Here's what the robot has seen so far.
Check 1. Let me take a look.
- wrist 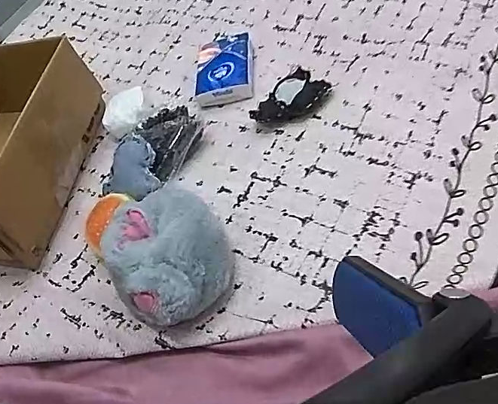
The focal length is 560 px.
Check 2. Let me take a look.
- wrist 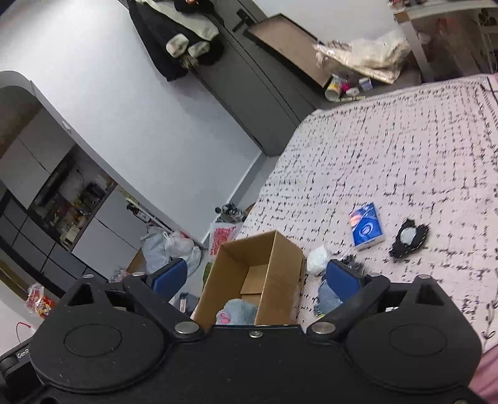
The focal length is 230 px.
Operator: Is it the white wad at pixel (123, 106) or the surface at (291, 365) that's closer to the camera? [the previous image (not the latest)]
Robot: surface at (291, 365)
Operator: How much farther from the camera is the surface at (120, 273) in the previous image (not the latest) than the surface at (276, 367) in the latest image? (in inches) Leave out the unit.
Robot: 12
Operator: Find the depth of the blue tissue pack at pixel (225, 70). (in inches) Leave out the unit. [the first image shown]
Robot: 20
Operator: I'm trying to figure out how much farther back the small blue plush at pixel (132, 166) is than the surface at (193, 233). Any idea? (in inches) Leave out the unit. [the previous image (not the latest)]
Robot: 4
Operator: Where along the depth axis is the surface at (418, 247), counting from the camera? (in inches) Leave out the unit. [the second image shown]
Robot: 10
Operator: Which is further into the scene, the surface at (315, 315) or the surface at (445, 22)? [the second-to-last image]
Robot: surface at (445, 22)
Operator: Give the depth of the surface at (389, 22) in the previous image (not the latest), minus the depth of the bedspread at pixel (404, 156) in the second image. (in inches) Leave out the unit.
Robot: 4
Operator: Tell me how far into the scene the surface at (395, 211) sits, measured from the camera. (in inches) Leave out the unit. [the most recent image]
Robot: 13
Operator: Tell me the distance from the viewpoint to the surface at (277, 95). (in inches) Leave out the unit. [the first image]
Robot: 18
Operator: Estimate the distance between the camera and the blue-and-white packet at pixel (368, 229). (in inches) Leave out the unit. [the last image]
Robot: 13
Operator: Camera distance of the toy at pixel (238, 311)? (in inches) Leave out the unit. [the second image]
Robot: 14
